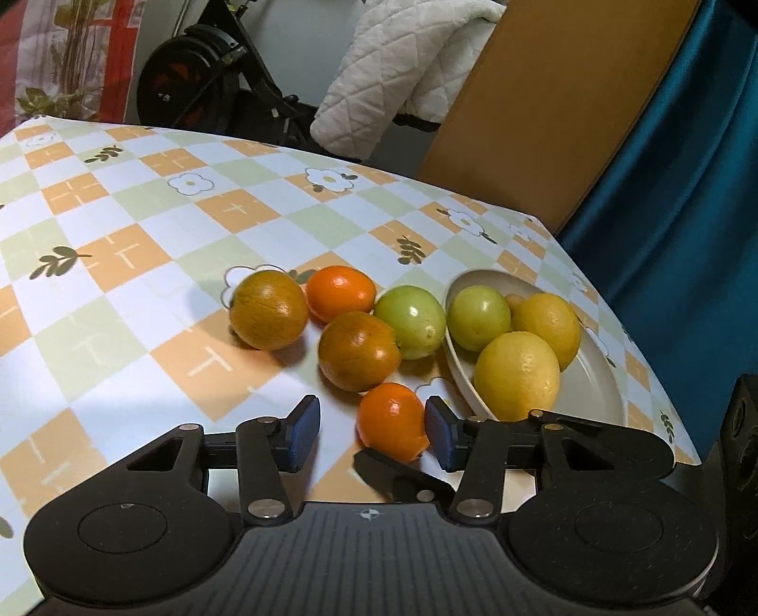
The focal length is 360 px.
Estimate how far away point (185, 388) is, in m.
0.159
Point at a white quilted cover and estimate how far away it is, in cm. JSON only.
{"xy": [411, 54], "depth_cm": 58.0}
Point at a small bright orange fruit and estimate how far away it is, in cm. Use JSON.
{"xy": [391, 413], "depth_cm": 15.9}
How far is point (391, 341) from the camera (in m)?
0.182
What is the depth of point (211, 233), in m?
0.240
